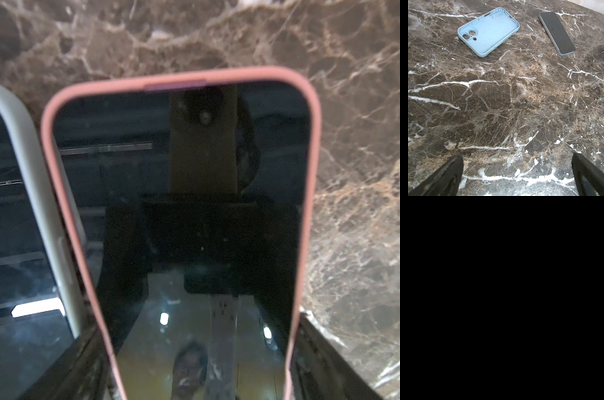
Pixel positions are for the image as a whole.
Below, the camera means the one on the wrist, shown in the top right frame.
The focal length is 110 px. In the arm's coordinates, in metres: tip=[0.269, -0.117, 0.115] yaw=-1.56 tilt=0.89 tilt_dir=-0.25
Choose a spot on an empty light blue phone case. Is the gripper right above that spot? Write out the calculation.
Empty light blue phone case: at (488, 32)
Spot straight below the gripper: (497, 154)
Error right in the picture ~ -0.037 m
Error up in the picture ~ 0.248 m
Picture right, in the arm's axes = (cos(yaw), sin(yaw)) = (cos(-1.56), sin(-1.56)) = (0.011, -1.000)
Picture up, in the arm's axes = (-sin(yaw), cos(yaw)) = (1.000, 0.011)
Move = error right * picture right + error up * picture up = -0.037 * (0.011, -1.000) + 0.248 * (1.000, 0.011) = (0.248, 0.040) m
Goal = tip + move = (0.269, -0.117) + (0.248, 0.040) = (0.517, -0.077) m
Length of the move = sqrt(0.248**2 + 0.040**2) = 0.251 m
Lined up (within 0.02 m)? 0.251 >= 0.02, so no
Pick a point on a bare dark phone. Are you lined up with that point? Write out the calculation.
Bare dark phone: at (557, 33)
Spot straight below the gripper: (497, 154)
Error right in the picture ~ 0.163 m
Error up in the picture ~ 0.311 m
Picture right, in the arm's axes = (cos(yaw), sin(yaw)) = (cos(-1.56), sin(-1.56)) = (0.011, -1.000)
Picture up, in the arm's axes = (-sin(yaw), cos(yaw)) = (1.000, 0.011)
Move = error right * picture right + error up * picture up = 0.163 * (0.011, -1.000) + 0.311 * (1.000, 0.011) = (0.313, -0.160) m
Goal = tip + move = (0.269, -0.117) + (0.313, -0.160) = (0.582, -0.277) m
Length of the move = sqrt(0.313**2 + (-0.160)**2) = 0.352 m
Lined up (within 0.02 m)? 0.352 >= 0.02, so no
